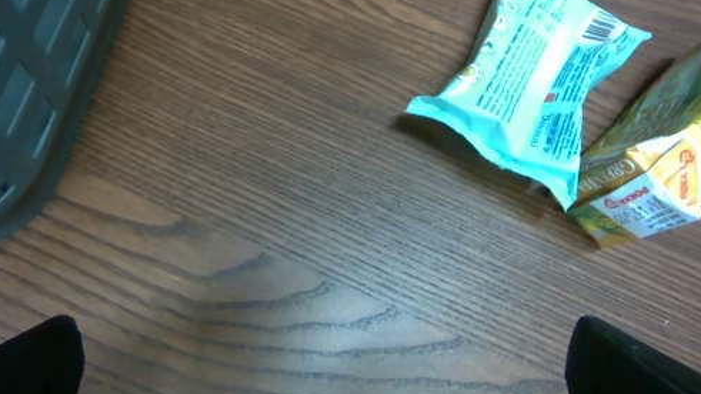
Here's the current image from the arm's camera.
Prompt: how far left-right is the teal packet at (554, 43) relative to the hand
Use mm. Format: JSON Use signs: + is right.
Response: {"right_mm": 119}

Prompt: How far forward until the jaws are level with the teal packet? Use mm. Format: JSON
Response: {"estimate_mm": 168}

